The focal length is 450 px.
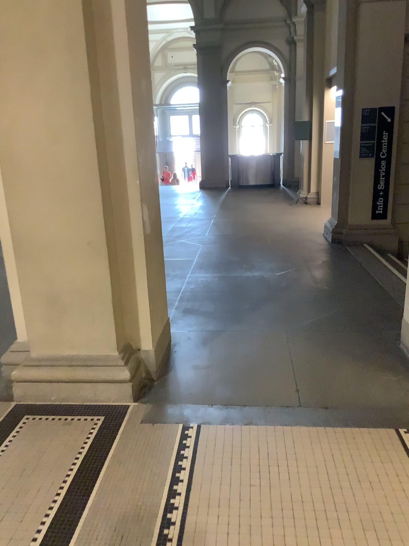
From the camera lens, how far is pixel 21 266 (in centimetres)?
265

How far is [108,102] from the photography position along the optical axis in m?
2.51

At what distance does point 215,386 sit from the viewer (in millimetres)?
2891

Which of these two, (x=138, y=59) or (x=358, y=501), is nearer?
(x=358, y=501)

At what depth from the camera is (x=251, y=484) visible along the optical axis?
2041 millimetres

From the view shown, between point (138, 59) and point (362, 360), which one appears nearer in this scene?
point (138, 59)

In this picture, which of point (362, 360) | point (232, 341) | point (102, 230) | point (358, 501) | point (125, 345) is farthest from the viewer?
point (232, 341)

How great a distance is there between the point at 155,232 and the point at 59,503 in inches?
66.2

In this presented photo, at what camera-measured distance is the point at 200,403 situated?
2.71 meters

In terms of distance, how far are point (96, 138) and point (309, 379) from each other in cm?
196

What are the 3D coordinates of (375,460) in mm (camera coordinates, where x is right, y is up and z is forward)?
(811, -916, 2148)

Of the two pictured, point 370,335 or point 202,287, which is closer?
point 370,335

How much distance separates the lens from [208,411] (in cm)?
262

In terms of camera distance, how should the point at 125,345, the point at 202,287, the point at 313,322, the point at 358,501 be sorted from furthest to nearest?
the point at 202,287 → the point at 313,322 → the point at 125,345 → the point at 358,501

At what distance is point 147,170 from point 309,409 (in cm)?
177

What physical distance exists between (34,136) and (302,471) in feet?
7.07

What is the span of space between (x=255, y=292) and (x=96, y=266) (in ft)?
7.59

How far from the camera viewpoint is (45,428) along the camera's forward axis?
251 centimetres

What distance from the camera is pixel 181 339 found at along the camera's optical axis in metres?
3.59

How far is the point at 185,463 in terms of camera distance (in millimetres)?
2188

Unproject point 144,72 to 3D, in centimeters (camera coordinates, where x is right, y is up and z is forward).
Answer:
(-37, 122, 286)

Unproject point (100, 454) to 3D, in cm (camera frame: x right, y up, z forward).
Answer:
(-52, -94, 227)

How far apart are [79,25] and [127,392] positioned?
2006 mm
